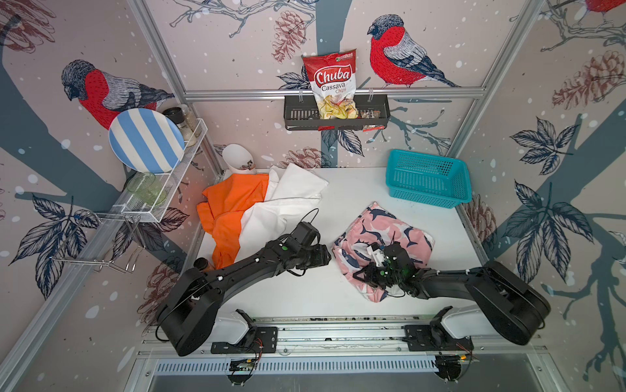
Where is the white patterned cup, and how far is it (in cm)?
(239, 160), 112.3 cm
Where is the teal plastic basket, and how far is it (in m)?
(438, 180), 1.179 m
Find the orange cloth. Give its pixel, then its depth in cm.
(225, 204), 107.5 cm
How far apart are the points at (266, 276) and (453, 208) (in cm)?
89.1
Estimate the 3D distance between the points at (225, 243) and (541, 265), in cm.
108.9
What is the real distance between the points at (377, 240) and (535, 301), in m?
0.55
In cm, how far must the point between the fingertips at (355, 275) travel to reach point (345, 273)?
3.7
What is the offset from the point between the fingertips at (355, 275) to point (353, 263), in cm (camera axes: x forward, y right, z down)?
-2.9, -1.1, -5.4
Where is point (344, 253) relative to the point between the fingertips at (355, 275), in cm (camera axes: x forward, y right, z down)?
-2.8, -4.2, -9.0
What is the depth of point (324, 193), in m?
1.14
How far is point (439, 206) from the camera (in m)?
1.06
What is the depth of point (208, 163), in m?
1.20
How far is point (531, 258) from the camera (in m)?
0.78
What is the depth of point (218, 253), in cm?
91.8
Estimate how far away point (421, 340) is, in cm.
73.9
